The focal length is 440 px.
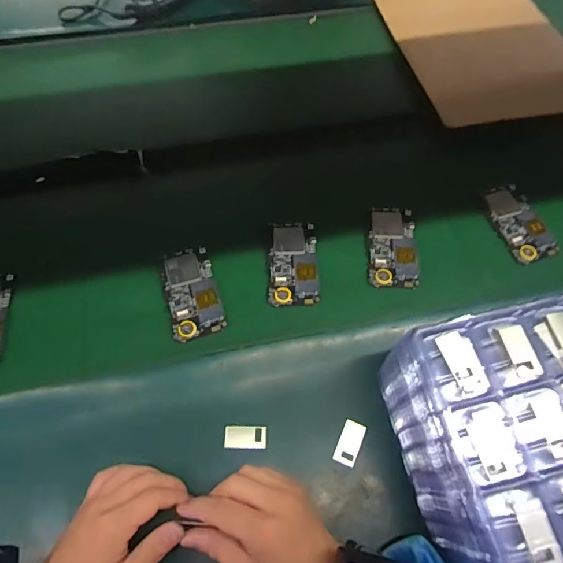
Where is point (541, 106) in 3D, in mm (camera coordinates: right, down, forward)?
(391, -263, 668)

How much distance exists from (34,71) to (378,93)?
0.632 meters

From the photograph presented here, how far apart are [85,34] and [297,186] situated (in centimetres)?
52.1

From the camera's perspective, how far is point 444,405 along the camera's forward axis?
35.3 centimetres

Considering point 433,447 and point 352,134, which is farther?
point 352,134

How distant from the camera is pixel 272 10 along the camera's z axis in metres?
0.849

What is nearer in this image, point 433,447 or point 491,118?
point 433,447

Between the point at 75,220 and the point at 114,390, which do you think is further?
the point at 75,220

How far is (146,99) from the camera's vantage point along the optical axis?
0.729 meters

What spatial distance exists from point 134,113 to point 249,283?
37.1cm

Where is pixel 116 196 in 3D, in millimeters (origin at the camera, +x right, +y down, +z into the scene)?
(-240, -123, 645)

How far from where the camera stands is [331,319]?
21.40 inches

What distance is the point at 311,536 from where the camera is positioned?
0.364 metres

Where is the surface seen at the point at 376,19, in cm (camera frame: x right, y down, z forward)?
(17.6, -48.6, 82.6)

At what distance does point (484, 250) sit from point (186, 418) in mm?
434

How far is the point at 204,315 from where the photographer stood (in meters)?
0.544

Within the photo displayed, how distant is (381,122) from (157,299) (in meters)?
0.440

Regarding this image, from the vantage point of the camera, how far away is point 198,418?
19.19 inches

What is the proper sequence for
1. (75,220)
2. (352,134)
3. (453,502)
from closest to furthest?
1. (453,502)
2. (75,220)
3. (352,134)

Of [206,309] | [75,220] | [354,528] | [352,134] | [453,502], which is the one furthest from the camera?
[352,134]

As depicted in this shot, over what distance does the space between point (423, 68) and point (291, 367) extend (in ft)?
1.856

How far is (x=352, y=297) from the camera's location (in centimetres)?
56.3

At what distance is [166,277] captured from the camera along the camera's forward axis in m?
0.568
